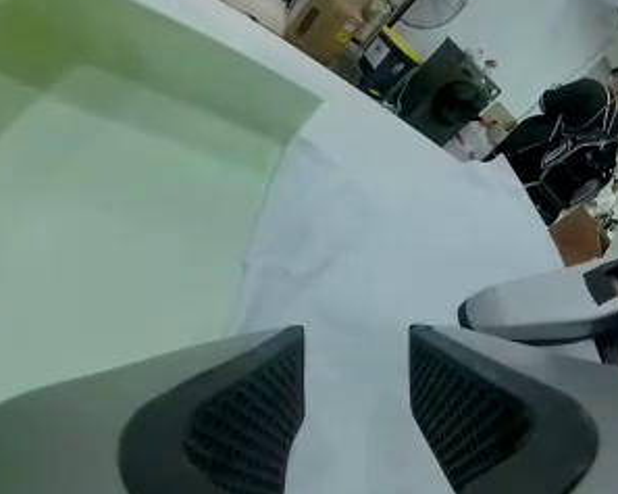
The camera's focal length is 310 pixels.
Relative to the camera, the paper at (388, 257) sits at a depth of 230 millimetres.
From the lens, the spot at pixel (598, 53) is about 2409 millimetres away.
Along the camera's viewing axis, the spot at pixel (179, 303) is 138 millimetres out.
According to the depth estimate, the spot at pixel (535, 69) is 2703 millimetres from the camera.
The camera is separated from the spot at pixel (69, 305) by 110 millimetres.
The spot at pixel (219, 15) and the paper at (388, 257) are 297 millimetres apart.
